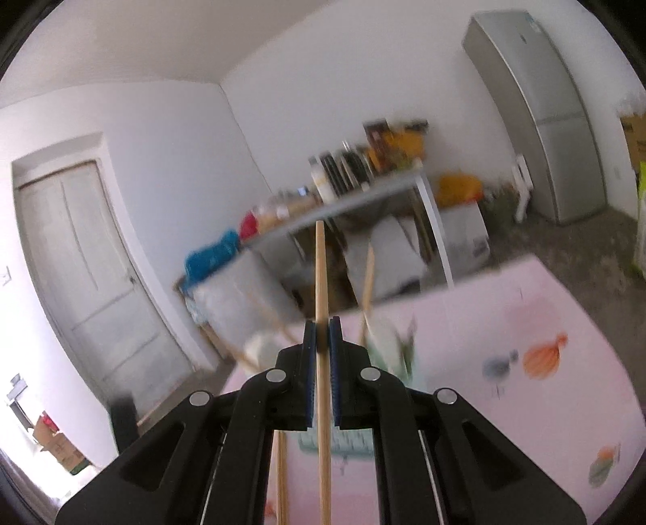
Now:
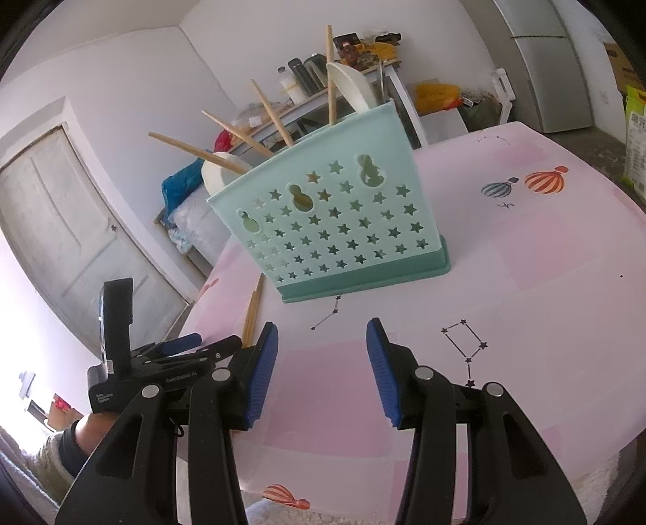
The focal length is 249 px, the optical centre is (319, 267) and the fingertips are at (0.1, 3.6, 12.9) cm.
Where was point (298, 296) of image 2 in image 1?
[312, 449]
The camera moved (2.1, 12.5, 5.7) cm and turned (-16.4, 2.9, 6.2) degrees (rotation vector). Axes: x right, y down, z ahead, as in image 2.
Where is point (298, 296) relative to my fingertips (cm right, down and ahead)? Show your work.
Match in image 1: (312, 449)
Lens distortion: too large to triangulate
Estimated depth ≈ 26.4 cm
Right of the camera = (x − centre x) × depth ÷ focal length = (298 − 319) × 26.4 ÷ 249 = -2.2 cm
Down from the camera = (y − centre y) × depth ÷ focal length = (296 − 267) × 26.4 ÷ 249 = 3.1 cm
From the fingertips = (right, down, depth) − fingertips = (-2.2, 3.1, 26.4) − (0.1, 3.6, 12.9) = (-2.3, -0.5, 13.5) cm
Between the fingers? no
